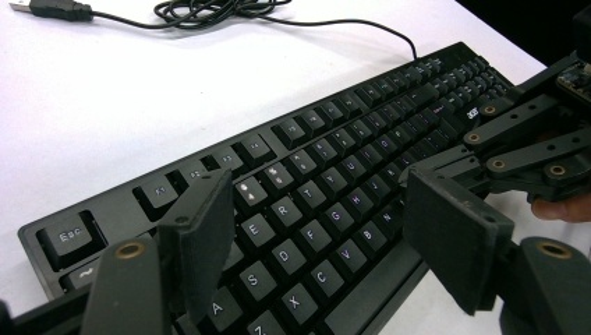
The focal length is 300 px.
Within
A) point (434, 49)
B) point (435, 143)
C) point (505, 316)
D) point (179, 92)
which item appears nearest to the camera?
point (505, 316)

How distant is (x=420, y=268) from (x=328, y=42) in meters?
0.219

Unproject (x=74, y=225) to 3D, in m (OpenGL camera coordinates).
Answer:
(-0.089, -0.024, -0.121)

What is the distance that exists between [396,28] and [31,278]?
15.11 inches

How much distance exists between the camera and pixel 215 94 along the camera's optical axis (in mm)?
212

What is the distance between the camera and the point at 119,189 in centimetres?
13.8

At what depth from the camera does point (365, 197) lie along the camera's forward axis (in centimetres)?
17.7

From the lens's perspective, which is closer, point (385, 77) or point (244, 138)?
point (244, 138)

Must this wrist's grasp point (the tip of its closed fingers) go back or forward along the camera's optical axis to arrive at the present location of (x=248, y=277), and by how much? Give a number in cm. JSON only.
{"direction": "forward", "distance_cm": 2.0}

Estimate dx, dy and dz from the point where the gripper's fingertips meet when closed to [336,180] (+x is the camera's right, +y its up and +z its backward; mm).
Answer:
(14, -1, -64)

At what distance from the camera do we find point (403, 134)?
0.721 feet

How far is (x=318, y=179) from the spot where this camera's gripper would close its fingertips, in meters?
0.064

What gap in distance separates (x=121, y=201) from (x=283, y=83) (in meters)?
0.151

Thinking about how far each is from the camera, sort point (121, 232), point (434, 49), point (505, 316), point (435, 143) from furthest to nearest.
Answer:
1. point (434, 49)
2. point (435, 143)
3. point (121, 232)
4. point (505, 316)

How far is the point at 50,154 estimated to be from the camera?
6.07 inches

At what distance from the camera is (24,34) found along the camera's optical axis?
0.624ft

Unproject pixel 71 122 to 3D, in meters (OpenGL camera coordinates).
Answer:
(-0.124, 0.025, -0.167)

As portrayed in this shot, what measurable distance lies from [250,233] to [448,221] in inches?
3.52

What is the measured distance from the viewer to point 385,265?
0.159 m

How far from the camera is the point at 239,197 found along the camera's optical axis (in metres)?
0.153

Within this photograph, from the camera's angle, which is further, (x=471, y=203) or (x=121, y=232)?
(x=121, y=232)

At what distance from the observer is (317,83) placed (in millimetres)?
253

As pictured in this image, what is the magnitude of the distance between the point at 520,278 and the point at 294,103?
189 millimetres

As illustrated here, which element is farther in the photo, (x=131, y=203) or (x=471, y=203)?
(x=131, y=203)

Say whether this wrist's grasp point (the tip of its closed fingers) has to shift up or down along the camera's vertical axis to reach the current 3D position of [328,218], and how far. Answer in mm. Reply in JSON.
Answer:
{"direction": "down", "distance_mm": 21}

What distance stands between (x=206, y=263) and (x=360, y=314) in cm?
9.6

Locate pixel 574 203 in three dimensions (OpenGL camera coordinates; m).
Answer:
(0.159, -0.020, -0.169)
